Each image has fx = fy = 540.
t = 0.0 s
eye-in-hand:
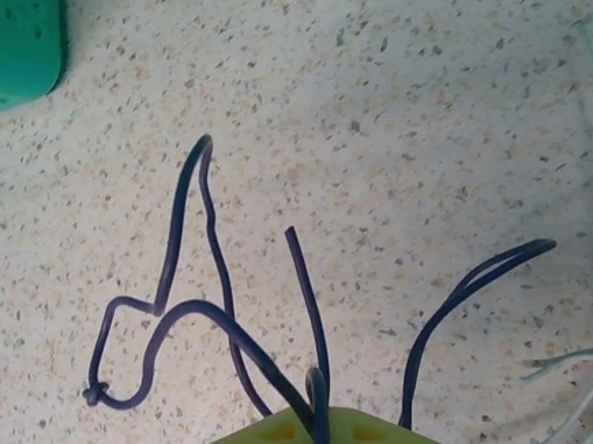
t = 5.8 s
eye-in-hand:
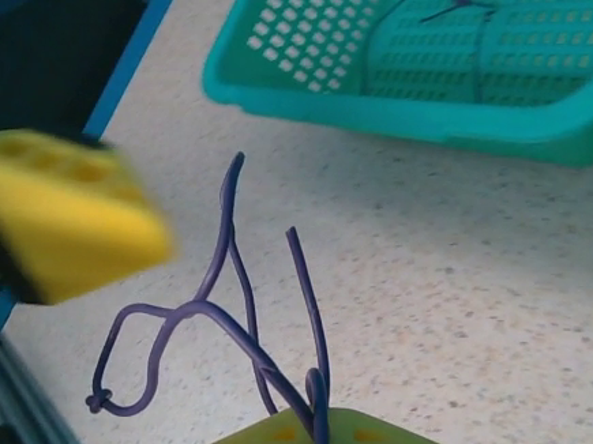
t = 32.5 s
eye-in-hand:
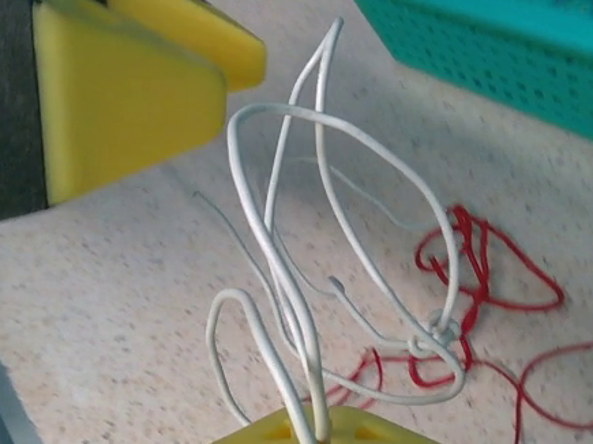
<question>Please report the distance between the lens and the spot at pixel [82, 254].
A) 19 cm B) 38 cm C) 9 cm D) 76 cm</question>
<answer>B) 38 cm</answer>
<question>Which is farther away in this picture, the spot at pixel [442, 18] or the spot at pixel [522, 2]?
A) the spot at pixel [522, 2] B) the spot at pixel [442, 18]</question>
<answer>B) the spot at pixel [442, 18]</answer>
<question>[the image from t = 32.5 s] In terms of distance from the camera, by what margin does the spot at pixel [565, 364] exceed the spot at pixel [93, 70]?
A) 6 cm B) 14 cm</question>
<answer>B) 14 cm</answer>
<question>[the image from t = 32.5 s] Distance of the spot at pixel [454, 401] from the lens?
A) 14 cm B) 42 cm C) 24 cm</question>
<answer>C) 24 cm</answer>
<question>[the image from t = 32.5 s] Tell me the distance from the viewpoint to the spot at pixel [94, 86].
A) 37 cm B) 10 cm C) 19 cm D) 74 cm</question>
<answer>B) 10 cm</answer>
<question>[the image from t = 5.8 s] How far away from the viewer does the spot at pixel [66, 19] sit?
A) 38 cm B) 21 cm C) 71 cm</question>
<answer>C) 71 cm</answer>
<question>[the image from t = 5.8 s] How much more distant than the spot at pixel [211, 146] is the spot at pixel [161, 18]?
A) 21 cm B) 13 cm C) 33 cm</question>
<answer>A) 21 cm</answer>
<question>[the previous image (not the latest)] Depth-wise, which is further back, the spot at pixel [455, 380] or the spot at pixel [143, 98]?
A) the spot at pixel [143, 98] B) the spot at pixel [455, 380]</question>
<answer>A) the spot at pixel [143, 98]</answer>
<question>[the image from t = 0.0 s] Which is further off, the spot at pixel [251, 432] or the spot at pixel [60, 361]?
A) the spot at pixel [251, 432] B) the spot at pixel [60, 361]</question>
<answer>B) the spot at pixel [60, 361]</answer>
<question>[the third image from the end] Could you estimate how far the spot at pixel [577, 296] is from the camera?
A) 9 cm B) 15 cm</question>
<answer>B) 15 cm</answer>
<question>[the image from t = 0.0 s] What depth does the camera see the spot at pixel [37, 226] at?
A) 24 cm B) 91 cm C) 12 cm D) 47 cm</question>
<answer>A) 24 cm</answer>
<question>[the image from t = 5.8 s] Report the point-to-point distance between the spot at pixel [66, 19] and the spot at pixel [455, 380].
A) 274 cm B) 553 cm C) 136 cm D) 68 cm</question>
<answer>D) 68 cm</answer>
